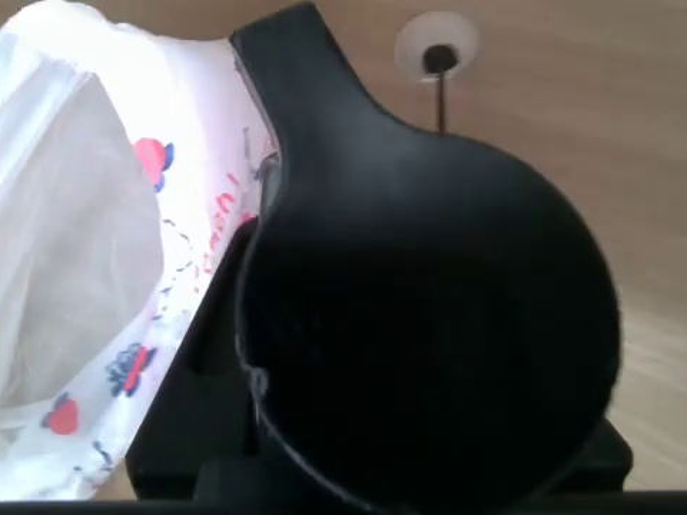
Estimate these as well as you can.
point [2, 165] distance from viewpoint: 0.30 m
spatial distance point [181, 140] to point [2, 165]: 0.17 m
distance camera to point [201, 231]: 0.24 m
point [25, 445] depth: 0.30 m
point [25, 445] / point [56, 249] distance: 0.15 m
